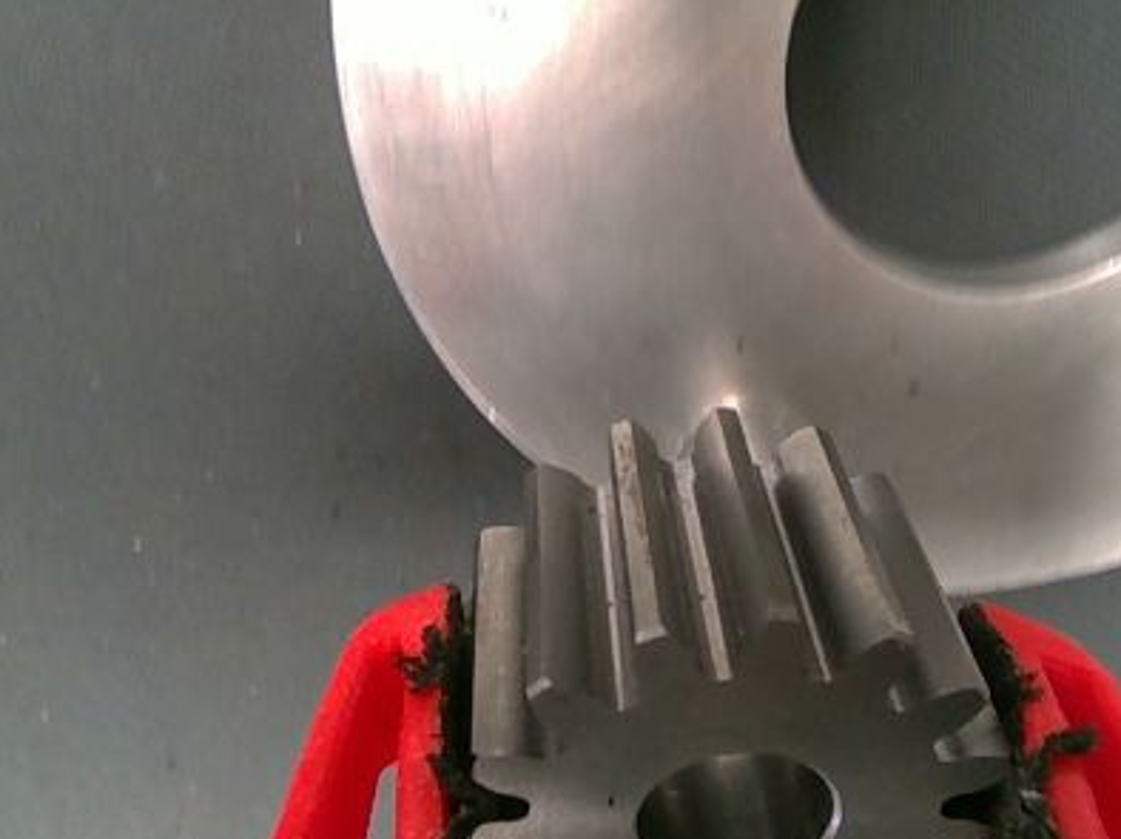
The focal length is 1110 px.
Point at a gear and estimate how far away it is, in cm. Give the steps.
Pixel: (735, 715)
Opposite edges: (473, 687), (985, 696)
Size in the image = sqrt((985 - 473)^2 + (696 - 687)^2) = 512 px
Real size: about 3.6 cm
Distance from the camera = focal length * real size / size in the image = 1110 * 3.6 / 512 = 7.8 cm
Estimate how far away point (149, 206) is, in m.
0.119
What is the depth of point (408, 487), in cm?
14.0
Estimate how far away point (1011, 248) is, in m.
0.126
